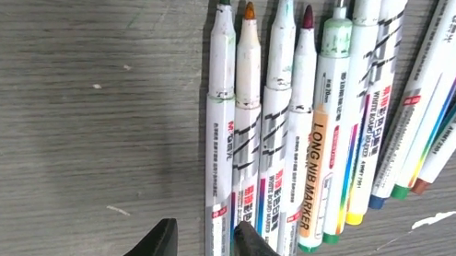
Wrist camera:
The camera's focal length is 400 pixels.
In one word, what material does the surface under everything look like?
Wood

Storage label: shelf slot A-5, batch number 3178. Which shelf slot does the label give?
Slot A-5

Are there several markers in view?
Yes, there are several markers in view.

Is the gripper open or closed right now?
It looks slightly open.

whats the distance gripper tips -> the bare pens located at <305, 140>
Estimated at 5.2 centimetres.

